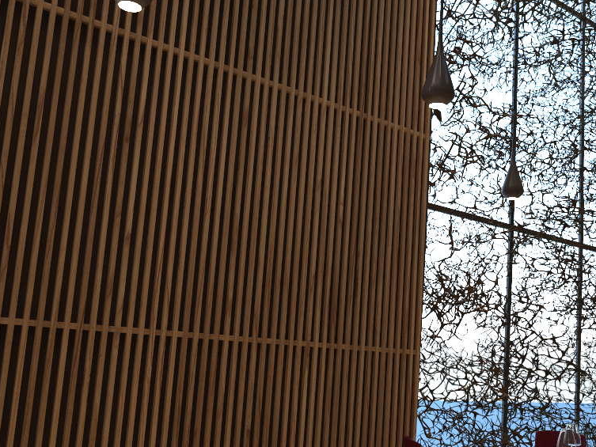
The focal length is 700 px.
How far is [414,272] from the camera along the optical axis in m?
6.01

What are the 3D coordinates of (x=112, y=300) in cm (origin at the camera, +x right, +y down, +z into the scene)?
(-117, 49, 447)

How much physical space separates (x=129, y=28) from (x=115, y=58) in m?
0.22

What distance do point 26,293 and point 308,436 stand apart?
229 centimetres

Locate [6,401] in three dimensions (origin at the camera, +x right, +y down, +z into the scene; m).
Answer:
(-1.66, 1.02, 4.04)

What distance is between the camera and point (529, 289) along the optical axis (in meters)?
7.73

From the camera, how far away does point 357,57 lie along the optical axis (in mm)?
5874

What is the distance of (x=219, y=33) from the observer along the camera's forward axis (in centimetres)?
516

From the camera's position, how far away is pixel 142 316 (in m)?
4.52

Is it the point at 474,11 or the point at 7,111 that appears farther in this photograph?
the point at 474,11

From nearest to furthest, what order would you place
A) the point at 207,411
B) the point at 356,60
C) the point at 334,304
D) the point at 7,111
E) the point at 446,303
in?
1. the point at 7,111
2. the point at 207,411
3. the point at 334,304
4. the point at 356,60
5. the point at 446,303

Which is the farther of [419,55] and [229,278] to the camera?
[419,55]

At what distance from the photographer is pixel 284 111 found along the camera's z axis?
5.37 m

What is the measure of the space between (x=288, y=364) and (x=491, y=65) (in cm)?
438

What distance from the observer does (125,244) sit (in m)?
4.50

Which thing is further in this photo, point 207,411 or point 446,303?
point 446,303

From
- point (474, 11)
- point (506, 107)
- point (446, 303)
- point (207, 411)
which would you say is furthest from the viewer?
point (506, 107)

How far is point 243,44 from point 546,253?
14.0 feet

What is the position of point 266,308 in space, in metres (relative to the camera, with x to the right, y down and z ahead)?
(-0.23, 0.61, 5.08)

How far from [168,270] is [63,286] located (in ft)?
2.22

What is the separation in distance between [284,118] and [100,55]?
1468 mm

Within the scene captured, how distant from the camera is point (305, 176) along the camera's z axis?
5417 millimetres

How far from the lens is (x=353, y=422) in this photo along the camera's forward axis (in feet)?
18.1
